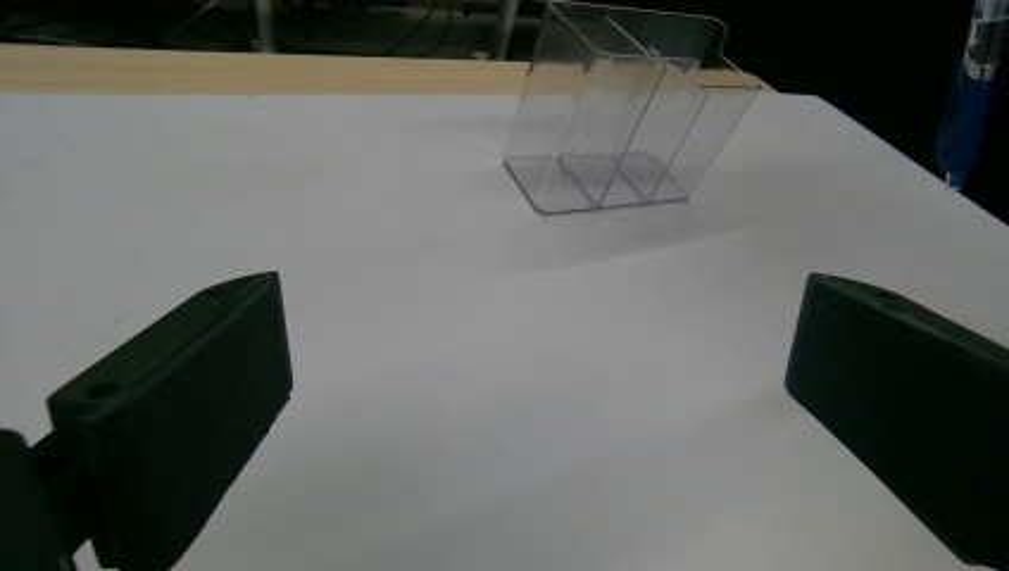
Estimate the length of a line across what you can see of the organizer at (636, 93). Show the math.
Real size ~ 13.2 cm
Edges: (520, 103), (733, 126)
Size in pixels = sqrt((733 - 520)**2 + (126 - 103)**2) = 214 px
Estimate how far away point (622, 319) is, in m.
0.268
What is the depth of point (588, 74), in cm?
25.7
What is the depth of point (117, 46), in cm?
140.8
